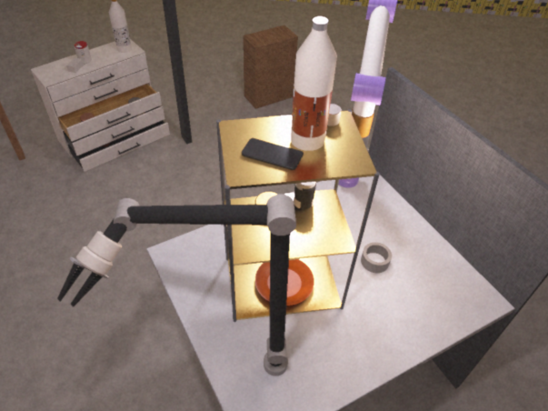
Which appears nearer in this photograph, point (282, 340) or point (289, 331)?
point (282, 340)

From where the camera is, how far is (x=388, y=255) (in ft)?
5.528

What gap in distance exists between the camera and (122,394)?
200.8 cm

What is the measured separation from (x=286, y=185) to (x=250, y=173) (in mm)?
1762

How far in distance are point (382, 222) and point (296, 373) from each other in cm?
69.7

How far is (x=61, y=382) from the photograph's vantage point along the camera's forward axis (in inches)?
79.95

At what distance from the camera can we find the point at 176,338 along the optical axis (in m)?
2.190

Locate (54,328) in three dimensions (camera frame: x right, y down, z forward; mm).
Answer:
(-1021, 574, 2200)

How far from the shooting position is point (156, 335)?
219.6cm

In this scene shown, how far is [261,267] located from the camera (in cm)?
165.5

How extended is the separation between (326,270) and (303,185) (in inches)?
16.47

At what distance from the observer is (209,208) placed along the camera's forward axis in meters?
1.020

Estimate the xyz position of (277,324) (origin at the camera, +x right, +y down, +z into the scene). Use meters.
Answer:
(0.009, 0.302, 1.223)

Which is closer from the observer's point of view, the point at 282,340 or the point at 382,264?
the point at 282,340

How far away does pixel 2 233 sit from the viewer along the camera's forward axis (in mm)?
2572

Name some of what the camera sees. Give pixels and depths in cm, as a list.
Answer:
- phone (273, 154): 116.8 cm
- jar (304, 195): 141.4 cm
- bottle (313, 88): 106.4 cm

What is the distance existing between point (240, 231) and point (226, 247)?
0.270 m

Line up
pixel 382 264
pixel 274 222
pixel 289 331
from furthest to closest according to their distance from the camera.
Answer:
pixel 382 264, pixel 289 331, pixel 274 222
